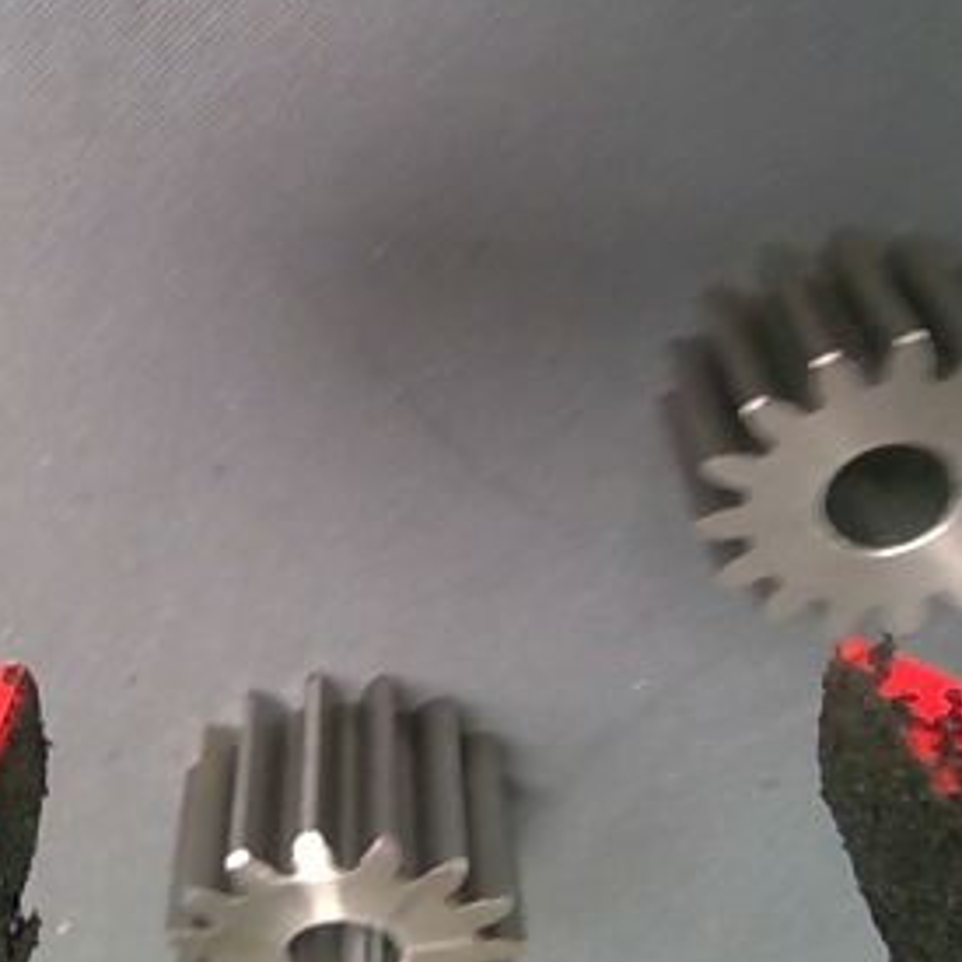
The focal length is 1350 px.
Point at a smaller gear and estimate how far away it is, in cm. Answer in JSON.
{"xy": [348, 904], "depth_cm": 18.6}
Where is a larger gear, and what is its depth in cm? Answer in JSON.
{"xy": [876, 449], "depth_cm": 15.9}
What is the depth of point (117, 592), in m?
0.194
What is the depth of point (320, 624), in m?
0.197
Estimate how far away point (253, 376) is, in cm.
17.5
